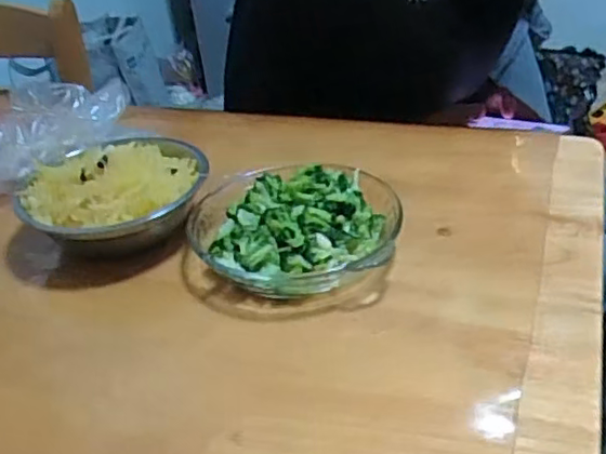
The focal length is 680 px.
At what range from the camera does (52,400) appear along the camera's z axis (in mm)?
498

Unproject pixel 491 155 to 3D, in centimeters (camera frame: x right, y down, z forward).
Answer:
(21.0, -8.0, 76.4)

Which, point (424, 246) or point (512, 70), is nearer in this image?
point (424, 246)

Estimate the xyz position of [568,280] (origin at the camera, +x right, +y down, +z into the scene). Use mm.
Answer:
(221, 45, 573)

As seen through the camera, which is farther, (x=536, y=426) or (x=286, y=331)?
(x=286, y=331)

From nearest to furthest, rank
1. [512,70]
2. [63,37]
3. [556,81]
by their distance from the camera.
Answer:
[63,37], [512,70], [556,81]

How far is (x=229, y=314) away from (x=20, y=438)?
187mm

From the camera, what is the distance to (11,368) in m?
0.537

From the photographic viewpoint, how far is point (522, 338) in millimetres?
519

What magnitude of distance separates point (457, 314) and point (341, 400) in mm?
125

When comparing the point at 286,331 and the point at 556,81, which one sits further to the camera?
the point at 556,81

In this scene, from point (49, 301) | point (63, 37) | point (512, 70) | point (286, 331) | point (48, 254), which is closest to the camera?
point (286, 331)

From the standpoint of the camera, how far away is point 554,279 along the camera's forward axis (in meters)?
0.575

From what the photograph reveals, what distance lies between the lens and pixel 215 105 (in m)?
2.299

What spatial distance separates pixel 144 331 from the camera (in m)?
0.564

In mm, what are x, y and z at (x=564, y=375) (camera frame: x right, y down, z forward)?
(185, 105, 487)

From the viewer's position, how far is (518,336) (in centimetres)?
52.1

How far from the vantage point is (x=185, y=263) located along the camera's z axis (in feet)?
2.102

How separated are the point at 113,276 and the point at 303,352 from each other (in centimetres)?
23.0

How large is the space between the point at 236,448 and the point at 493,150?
0.472 m

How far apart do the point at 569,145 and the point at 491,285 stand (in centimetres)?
28.0

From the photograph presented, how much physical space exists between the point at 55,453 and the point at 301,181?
0.321m

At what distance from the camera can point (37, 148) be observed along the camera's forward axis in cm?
83.4
